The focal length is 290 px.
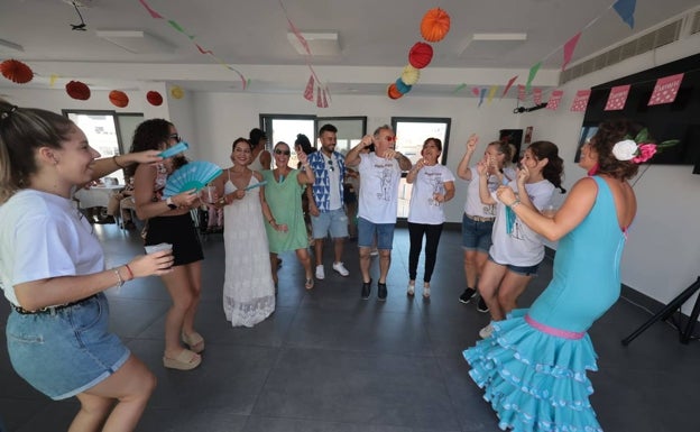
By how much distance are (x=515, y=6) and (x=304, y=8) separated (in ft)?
6.91

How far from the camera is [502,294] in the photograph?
222 cm

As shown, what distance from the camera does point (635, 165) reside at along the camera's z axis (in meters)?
1.33

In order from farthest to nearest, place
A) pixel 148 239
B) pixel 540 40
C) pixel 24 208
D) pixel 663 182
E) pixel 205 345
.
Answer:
pixel 540 40 → pixel 663 182 → pixel 205 345 → pixel 148 239 → pixel 24 208

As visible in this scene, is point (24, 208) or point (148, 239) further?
point (148, 239)

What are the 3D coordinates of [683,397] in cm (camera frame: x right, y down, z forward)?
(227, 124, 196)

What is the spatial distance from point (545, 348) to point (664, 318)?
218 cm

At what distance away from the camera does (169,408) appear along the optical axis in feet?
5.77

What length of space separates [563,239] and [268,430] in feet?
6.30

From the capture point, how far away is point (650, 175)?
10.4 feet

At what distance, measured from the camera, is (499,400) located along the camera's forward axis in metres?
1.70

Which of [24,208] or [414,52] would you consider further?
[414,52]

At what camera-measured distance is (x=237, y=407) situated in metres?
1.78

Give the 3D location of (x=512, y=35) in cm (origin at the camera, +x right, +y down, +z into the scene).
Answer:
(193, -215, 343)

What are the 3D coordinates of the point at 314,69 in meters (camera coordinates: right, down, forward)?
(-0.60, -2.50, 4.91)

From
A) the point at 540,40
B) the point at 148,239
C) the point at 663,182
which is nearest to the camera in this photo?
the point at 148,239

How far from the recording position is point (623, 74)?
351 centimetres

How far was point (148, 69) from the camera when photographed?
16.5ft

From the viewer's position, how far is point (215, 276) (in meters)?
3.63

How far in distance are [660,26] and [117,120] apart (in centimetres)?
940

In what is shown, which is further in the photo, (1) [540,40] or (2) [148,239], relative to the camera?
(1) [540,40]

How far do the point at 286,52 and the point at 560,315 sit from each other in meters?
4.60

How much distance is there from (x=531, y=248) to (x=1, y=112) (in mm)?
2721
